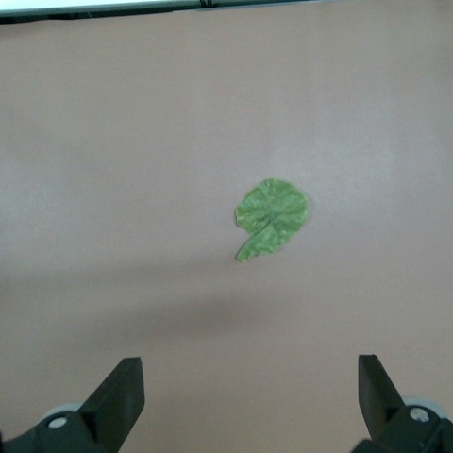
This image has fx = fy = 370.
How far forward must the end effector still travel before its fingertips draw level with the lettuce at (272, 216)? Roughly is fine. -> In the gripper's forward direction, the gap from the tips to the lettuce at (272, 216) measures 45cm.
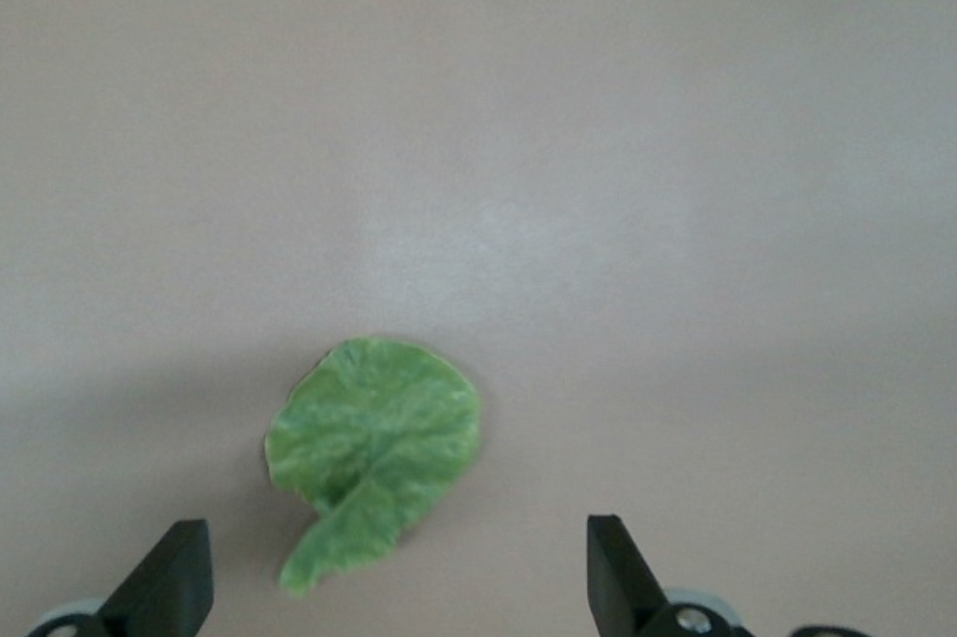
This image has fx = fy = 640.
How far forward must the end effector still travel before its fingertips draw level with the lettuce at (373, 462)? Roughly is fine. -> In the gripper's forward direction, the gap from the tips to the lettuce at (373, 462) measures 19cm.
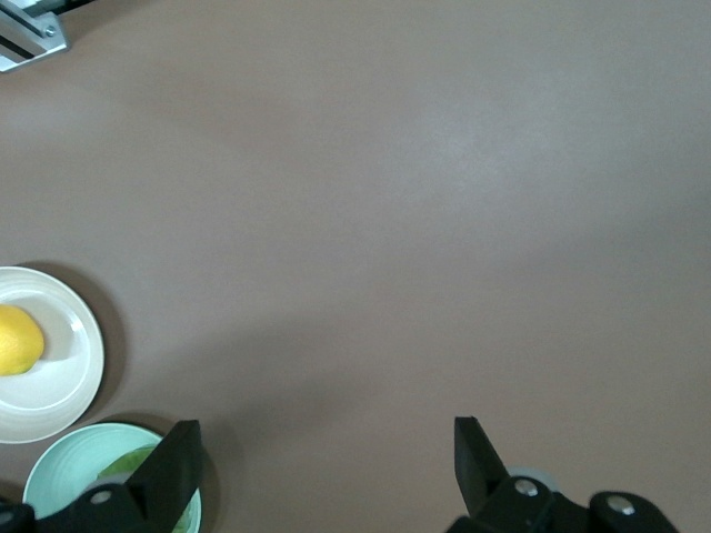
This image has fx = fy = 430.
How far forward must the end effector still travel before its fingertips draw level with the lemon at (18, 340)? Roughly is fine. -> In the gripper's forward direction, the gap from the tips to the lemon at (18, 340) measures 28cm.
